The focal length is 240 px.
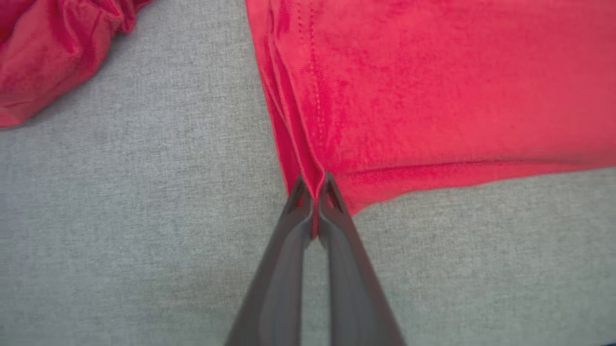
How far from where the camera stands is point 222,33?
123 millimetres

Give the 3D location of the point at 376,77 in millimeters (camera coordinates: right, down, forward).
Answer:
(34, -43, 115)

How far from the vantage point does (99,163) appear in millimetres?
121

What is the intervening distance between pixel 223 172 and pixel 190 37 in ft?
0.247

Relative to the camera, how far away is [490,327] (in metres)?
0.114

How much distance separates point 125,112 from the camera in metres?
0.122

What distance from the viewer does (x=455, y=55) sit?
11.4 centimetres

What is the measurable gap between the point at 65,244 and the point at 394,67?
196 millimetres

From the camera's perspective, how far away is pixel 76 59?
109 millimetres

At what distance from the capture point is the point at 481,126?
109 millimetres

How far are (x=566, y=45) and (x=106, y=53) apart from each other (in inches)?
9.51

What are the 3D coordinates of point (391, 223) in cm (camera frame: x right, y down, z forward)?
(4.0, 2.8, 11.2)

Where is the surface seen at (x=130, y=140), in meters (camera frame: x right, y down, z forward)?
(-0.093, -0.013, 0.121)

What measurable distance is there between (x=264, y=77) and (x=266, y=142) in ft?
0.105

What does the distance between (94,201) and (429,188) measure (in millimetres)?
171

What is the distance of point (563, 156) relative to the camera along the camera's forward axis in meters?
0.106

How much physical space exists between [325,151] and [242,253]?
0.212 feet

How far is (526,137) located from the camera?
0.350ft
